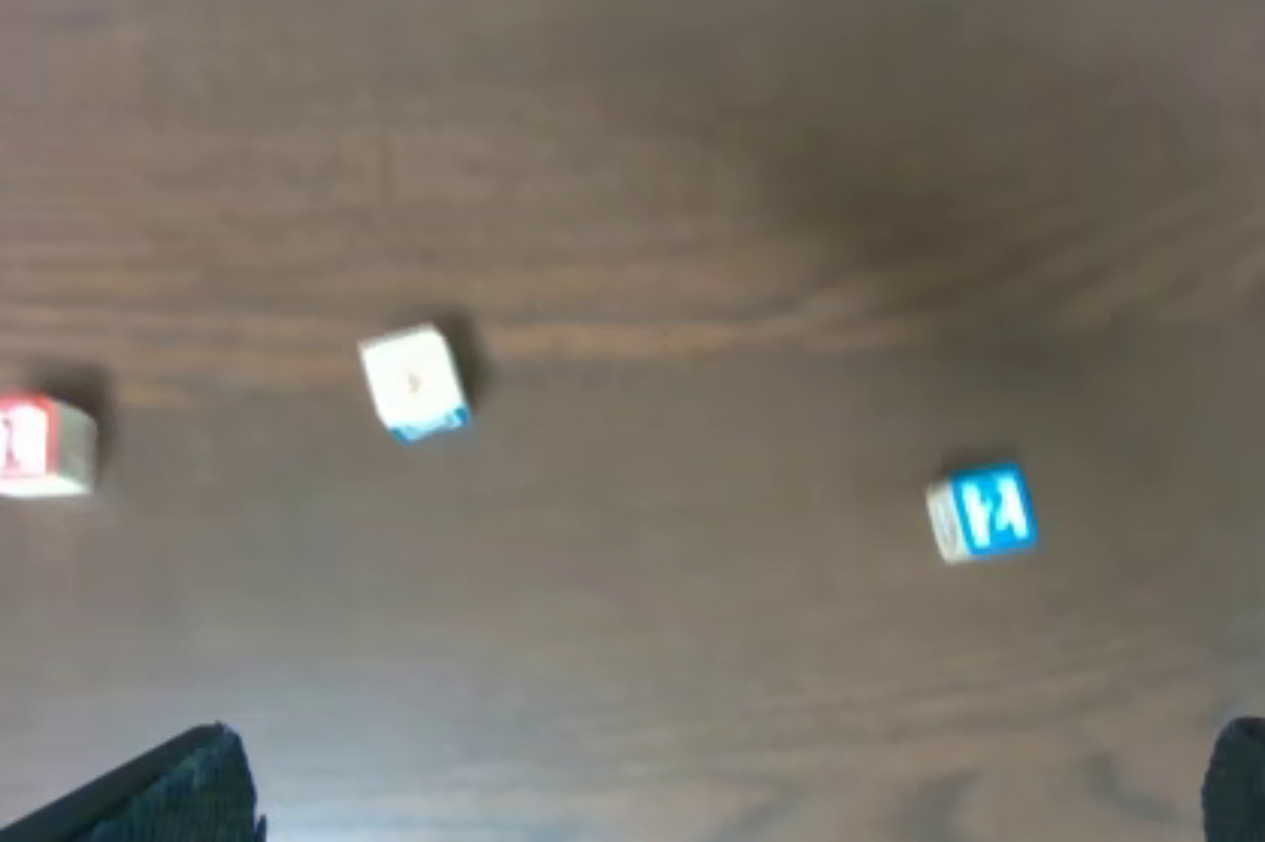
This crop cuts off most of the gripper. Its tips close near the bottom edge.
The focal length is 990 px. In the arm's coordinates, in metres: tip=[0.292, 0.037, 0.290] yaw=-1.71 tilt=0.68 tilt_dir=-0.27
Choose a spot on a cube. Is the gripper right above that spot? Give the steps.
Cube: at (28, 434)
Going straight down, the gripper lands at: (636, 715)
Error right in the image ≈ -0.222 m
Error up in the image ≈ 0.097 m
Image right, in the arm's axes = (cos(yaw), sin(yaw)) = (cos(-1.71), sin(-1.71)) = (-0.139, -0.990)
Image up, in the arm's axes = (-sin(yaw), cos(yaw)) = (0.990, -0.139)
Move = error right × image right + error up × image up = -0.222 × (-0.139, -0.990) + 0.097 × (0.990, -0.139) = (0.127, 0.206) m
New position = tip + move = (0.292, 0.037) + (0.127, 0.206) = (0.419, 0.243) m
Distance to move = √(0.127² + 0.206²) = 0.242 m
Lined up (within 0.02 m)? 0.242 ≥ 0.02, so no
